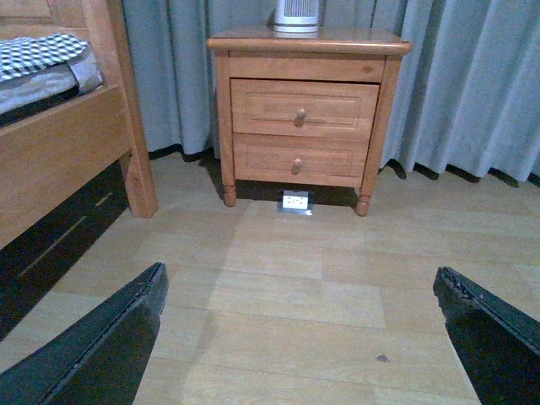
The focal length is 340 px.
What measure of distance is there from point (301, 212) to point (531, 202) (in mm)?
780

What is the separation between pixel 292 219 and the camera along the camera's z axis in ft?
3.423

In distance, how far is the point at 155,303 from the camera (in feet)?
0.299

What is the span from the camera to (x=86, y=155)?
69.1 cm

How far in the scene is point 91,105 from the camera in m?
0.695

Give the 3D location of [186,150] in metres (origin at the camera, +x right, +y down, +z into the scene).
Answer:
(-0.316, -0.214, 1.272)

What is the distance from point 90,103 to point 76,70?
0.246ft

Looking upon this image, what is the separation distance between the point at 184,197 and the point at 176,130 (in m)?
0.302

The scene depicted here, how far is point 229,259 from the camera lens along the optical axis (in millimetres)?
888

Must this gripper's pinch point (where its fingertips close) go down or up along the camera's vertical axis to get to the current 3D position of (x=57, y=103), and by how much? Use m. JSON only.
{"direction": "up", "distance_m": 0.230}

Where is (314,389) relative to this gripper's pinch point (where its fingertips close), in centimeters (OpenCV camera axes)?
(7.0, 30.0, 48.9)

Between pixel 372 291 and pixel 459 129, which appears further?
pixel 459 129

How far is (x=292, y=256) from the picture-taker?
0.897 metres

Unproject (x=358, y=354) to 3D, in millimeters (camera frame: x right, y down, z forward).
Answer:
(171, 285, 649)

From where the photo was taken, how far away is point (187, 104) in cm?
117.1

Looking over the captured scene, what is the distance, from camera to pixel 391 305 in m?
0.754

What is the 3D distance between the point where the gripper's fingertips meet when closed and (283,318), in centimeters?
65.9

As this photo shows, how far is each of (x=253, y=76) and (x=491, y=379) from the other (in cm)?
84.6

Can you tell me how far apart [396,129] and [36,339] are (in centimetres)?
118.4

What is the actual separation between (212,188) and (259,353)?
688 millimetres

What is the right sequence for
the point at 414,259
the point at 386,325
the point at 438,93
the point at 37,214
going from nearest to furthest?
the point at 37,214, the point at 386,325, the point at 414,259, the point at 438,93

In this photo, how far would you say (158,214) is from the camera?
1074mm

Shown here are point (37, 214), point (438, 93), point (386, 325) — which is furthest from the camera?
point (438, 93)

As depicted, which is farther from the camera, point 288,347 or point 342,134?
point 342,134

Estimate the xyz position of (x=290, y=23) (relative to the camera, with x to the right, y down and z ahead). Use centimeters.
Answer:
(5.6, -48.9, 88.8)

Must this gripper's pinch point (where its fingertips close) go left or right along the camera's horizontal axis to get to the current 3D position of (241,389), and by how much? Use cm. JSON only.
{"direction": "left", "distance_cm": 5.8}

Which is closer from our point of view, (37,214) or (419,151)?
(37,214)
